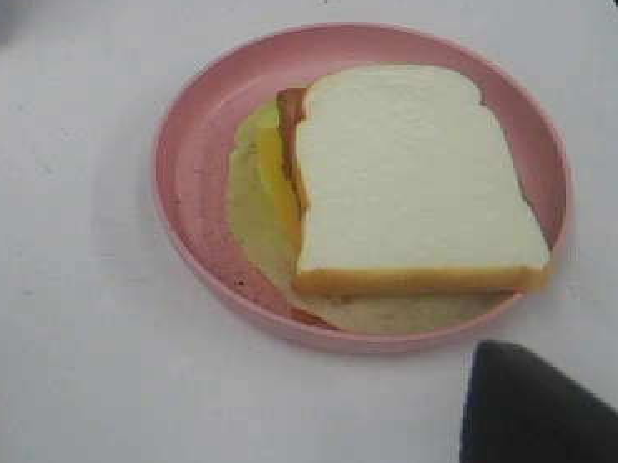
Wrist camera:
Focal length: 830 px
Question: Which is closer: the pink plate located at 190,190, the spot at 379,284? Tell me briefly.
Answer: The spot at 379,284 sits closer.

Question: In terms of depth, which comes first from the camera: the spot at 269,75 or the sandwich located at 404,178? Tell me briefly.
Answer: The sandwich located at 404,178 is closer.

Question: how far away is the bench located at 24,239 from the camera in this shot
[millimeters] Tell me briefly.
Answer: The camera is 424mm from the bench located at 24,239.

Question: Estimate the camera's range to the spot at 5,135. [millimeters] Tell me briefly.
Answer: I'd say 466mm.

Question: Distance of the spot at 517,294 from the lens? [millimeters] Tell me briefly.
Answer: About 382mm.

